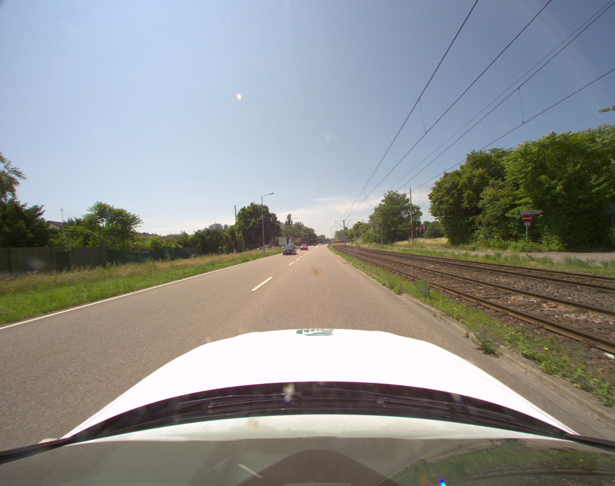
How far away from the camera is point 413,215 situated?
179 feet

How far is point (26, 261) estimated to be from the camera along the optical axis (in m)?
14.3

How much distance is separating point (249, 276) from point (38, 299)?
22.4 feet

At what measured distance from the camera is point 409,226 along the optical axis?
51.5 m

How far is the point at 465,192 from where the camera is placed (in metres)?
27.1

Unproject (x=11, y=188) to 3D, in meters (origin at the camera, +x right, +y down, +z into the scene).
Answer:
(-15.40, -2.70, 11.81)

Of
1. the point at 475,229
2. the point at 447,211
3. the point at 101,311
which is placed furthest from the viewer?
the point at 447,211

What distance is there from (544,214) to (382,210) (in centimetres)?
3521

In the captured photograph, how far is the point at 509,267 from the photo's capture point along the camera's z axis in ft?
34.8

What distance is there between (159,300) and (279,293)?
3.50 meters

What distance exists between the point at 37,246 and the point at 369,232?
240ft

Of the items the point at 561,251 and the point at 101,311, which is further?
the point at 561,251

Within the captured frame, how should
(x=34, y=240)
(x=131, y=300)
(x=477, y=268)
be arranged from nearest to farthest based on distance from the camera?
(x=131, y=300) → (x=477, y=268) → (x=34, y=240)

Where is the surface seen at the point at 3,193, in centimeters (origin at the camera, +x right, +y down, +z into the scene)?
(-1539, -237, 1148)

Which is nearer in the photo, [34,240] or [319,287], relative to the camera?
[319,287]

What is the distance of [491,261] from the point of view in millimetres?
12940

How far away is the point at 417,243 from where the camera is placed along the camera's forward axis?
41.9 meters

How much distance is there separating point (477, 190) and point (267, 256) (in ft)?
84.0

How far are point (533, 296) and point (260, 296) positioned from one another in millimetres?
7114

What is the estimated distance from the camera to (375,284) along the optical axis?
27.2 ft

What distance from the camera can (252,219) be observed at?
71.1 meters

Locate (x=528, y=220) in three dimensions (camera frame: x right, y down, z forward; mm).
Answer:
(17663, -1703, 18787)

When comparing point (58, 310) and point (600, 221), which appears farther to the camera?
point (600, 221)
